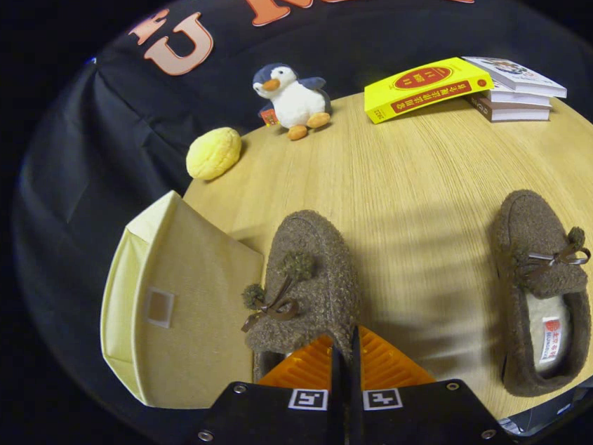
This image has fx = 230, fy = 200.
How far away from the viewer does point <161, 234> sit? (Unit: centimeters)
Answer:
19.4 centimeters, roughly.
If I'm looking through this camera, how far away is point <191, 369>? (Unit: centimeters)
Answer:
16.2 centimeters from the camera.
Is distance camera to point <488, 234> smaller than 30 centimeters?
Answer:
Yes.
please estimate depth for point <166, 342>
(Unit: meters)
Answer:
The camera is 0.156 meters from point <166, 342>.
